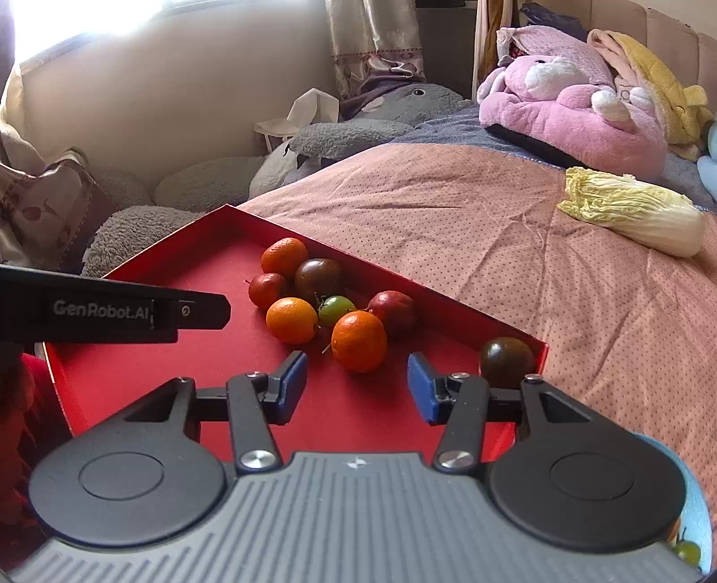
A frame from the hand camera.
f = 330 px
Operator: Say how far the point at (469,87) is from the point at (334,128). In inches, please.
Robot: 32.3 in
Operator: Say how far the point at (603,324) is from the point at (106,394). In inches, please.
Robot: 16.0 in
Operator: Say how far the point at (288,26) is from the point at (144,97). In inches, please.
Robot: 26.1 in
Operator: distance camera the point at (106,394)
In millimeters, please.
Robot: 193 mm
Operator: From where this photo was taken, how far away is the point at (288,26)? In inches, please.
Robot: 42.4 in
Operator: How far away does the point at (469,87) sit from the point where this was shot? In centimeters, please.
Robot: 124.0 cm
